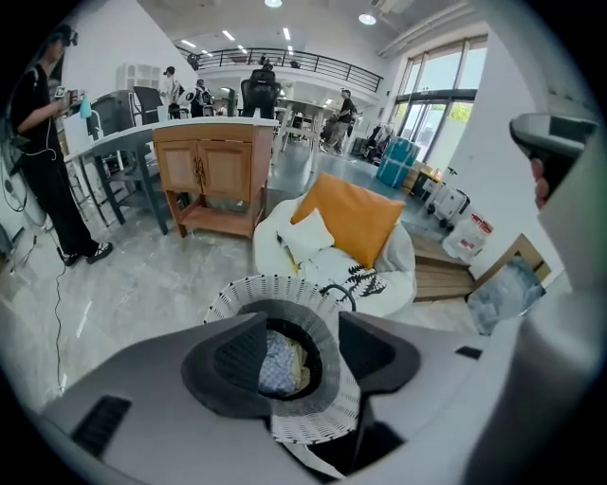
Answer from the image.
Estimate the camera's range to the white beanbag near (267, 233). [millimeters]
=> approximately 751 mm
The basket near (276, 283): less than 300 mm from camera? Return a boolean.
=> false
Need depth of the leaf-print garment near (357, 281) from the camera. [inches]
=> approximately 24.5 in
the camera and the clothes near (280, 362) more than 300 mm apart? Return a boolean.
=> true
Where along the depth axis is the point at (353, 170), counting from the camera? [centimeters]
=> approximately 251.9 cm
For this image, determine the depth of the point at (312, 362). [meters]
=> approximately 0.499 m
